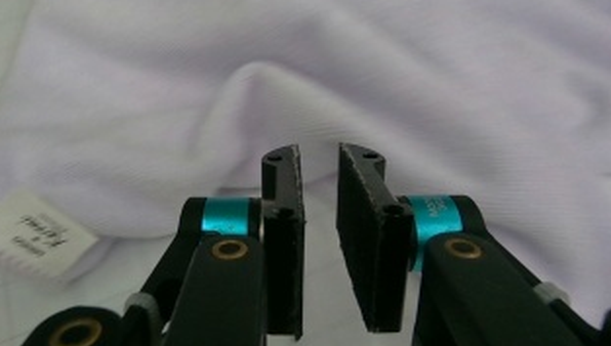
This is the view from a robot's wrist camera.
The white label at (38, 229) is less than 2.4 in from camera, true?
no
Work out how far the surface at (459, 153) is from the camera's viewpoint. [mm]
191 mm
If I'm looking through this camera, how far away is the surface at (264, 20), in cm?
21.9 cm
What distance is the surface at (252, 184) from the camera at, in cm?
17.5 cm
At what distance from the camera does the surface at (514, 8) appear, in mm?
243 mm
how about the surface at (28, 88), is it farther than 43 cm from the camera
no
